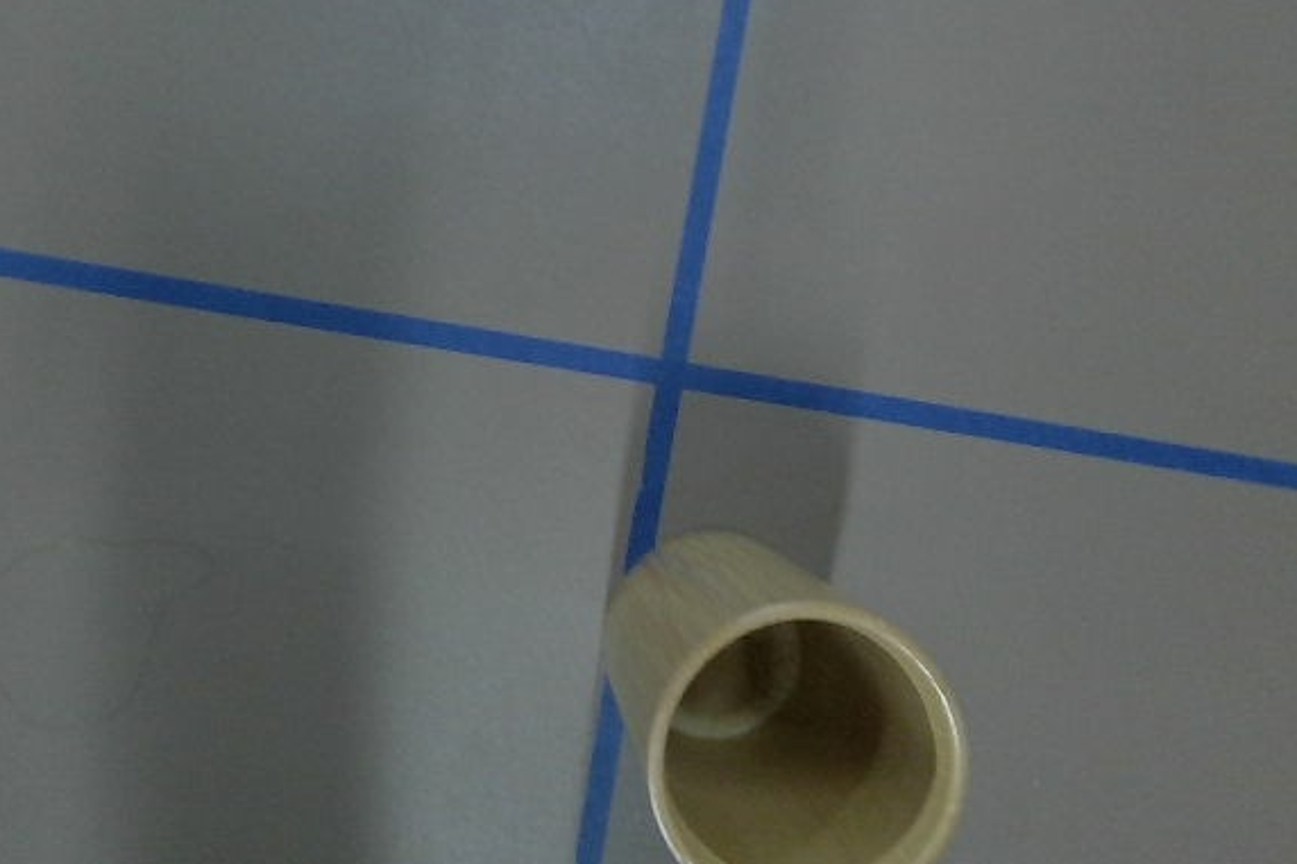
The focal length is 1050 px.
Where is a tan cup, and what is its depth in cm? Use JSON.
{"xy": [797, 735], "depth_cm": 36.0}
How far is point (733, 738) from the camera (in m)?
0.38
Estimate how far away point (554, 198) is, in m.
0.39
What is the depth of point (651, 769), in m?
0.26
